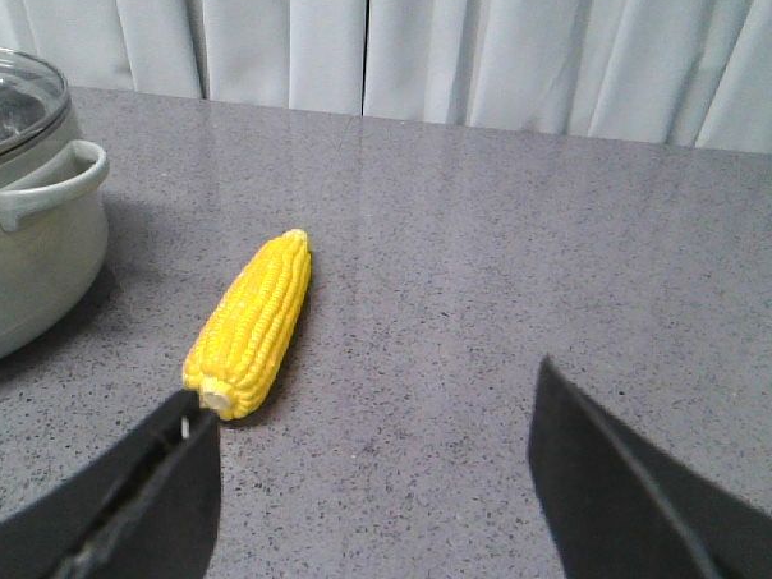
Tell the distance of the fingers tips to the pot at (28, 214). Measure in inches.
My estimate: 11.6 inches.
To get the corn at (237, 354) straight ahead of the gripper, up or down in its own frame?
Shift down.
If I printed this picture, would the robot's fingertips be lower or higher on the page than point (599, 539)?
The robot's fingertips are higher in the picture.
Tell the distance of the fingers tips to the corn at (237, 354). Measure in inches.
My estimate: 9.6 inches.
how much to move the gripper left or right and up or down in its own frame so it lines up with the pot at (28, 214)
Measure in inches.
Move the gripper 7.2 inches left and 1.1 inches down.
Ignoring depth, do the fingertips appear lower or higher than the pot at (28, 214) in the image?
The fingertips are lower in the image.
